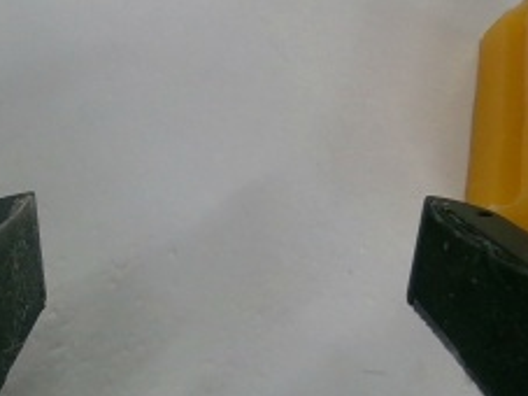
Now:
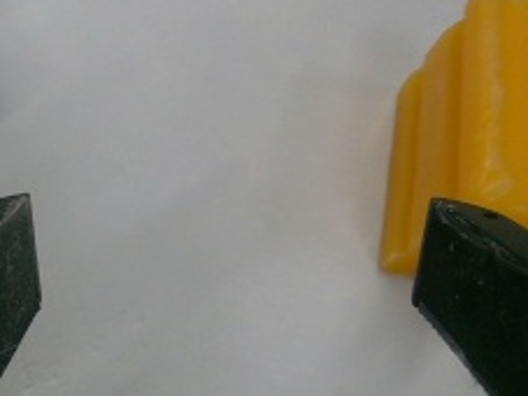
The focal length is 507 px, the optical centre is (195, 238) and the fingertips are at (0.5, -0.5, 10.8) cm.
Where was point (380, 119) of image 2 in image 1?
[463, 64]
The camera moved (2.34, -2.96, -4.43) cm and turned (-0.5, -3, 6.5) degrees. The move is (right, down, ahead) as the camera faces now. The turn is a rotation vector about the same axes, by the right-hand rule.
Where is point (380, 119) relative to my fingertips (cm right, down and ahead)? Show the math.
In image 1: (463, 64)
Lens distortion: small
Corrected for the turn = (463, 64) rotated by (0.5, 3, -6.5) degrees = (476, 22)
Shift in y = 22 - 119 = -97 px
Pixels from centre = 22 - 238 = -216 px
Depth = (focal length * move down - pixels from centre * move ahead) / shift = (507 * (-2.96) - (-216) * (-4.43)) / (-97) = (-1500.72 - 956.88) / (-97) = -2457.6 / (-97) = 25.3 cm
Right of the camera = (x - centre x) * depth / focal length = (380 - 195) * 25.3 / 507 = 9.2 cm
Down from the camera = (y - centre y) * depth / focal length = (119 - 238) * 25.3 / 507 = -5.9 cm
Offset = (right, down, depth) - fingertips = (9.2, -5.9, 25.3) - (0.5, -0.5, 10.8) = (8.7, -5.4, 14.5) cm
Would closing now pinch that exact spot? no
